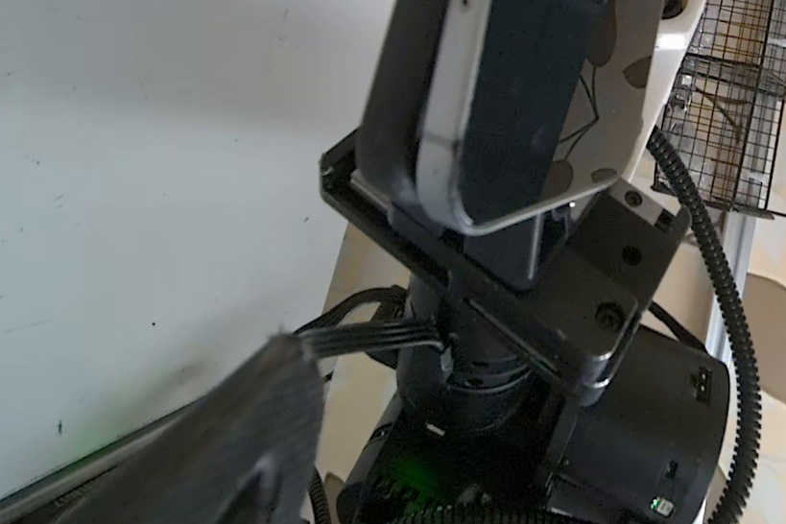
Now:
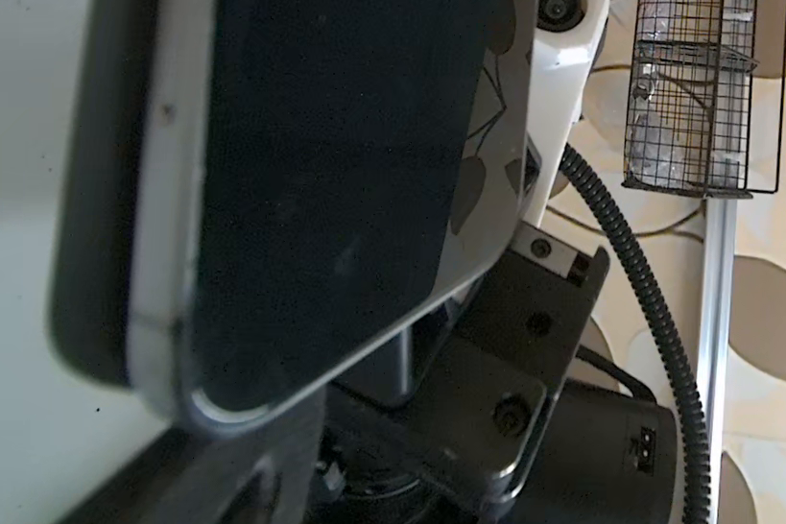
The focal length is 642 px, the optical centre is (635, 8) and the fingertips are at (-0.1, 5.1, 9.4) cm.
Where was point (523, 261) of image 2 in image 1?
[618, 205]
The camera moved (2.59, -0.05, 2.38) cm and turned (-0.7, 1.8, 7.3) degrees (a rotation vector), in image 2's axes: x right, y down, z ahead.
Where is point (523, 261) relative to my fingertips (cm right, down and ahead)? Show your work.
In image 1: (618, 205)
Lens distortion: small
Corrected for the turn = (618, 205) rotated by (0.7, -1.8, -7.3) degrees = (623, 198)
Disparity in x = 623 - 523 = 100 px
Pixels from centre = 623 - 635 = -12 px
Depth = (focal length * move right - pixels from centre * move ahead) / disparity = (642 * 2.59 - (-12) * 2.38) / 100 = (1662.78 - (-28.56)) / 100 = 1691.34 / 100 = 16.9 cm
Right of the camera: about -3.0 cm
Down from the camera: about 6.2 cm
Offset = (right, down, depth) - fingertips = (-3.0, 6.2, 16.9) - (-0.1, 5.1, 9.4) = (-2.9, 1.1, 7.5) cm
If I closed now, would that point be between the fingertips? no
